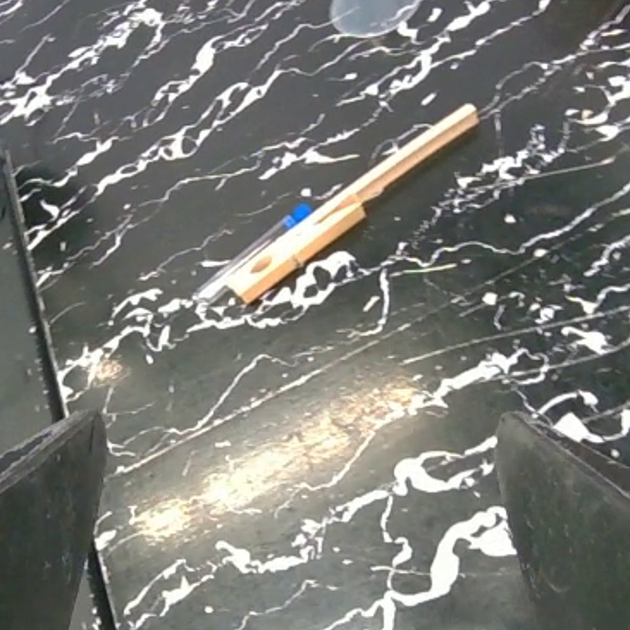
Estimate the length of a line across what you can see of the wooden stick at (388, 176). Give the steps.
Real span ≈ 17.6 cm
Edge pixels: (235, 293), (475, 111)
Span in pixels = √((475 - 235)² + (293 - 111)²) = 301 px
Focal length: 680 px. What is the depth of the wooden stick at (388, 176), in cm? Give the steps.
Distance from the camera = focal length × real span / span in pixels = 680 × 17.6 / 301 = 39.8 cm
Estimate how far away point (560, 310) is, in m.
0.342
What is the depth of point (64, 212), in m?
0.486
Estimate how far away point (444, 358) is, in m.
0.353
